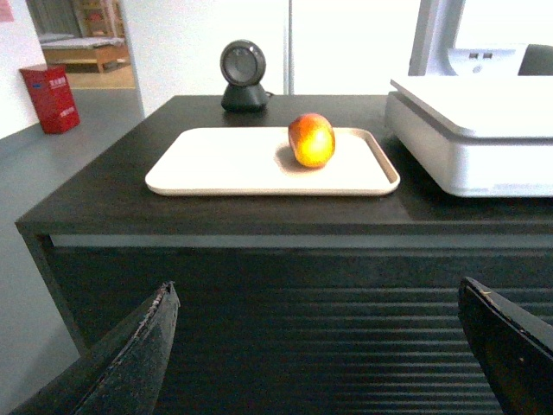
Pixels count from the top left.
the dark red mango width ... 5.9 centimeters
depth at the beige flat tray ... 47.9 centimeters
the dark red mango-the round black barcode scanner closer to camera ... The dark red mango
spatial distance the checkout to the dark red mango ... 13.5 centimeters
